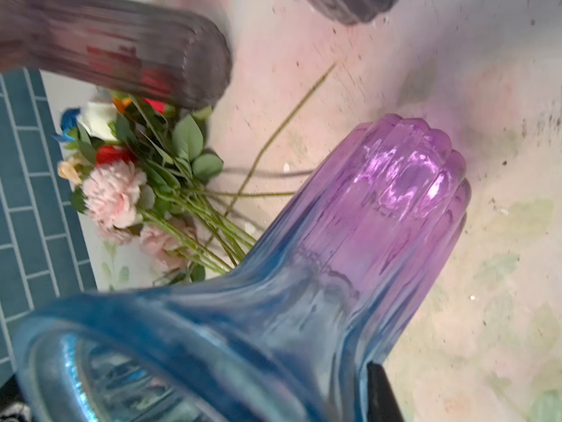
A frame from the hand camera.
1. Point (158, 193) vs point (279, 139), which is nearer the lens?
point (279, 139)
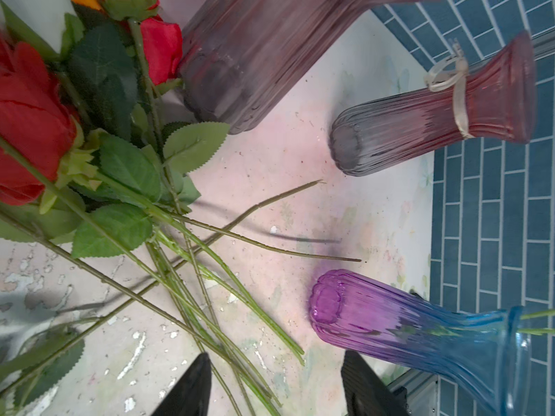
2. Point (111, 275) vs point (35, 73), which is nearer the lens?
point (35, 73)
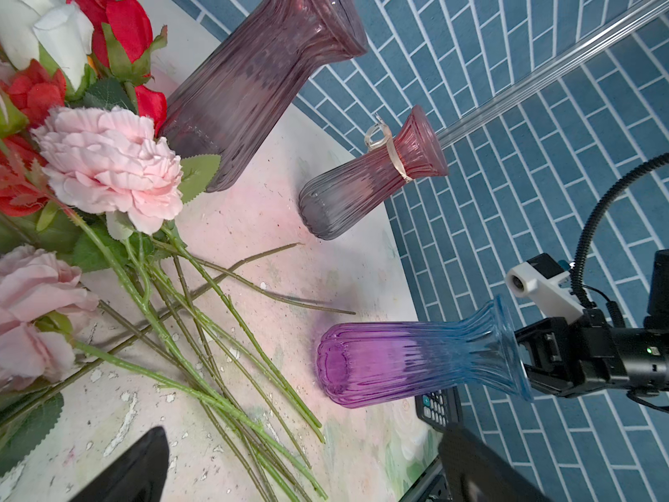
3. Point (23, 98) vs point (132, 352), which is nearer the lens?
point (23, 98)
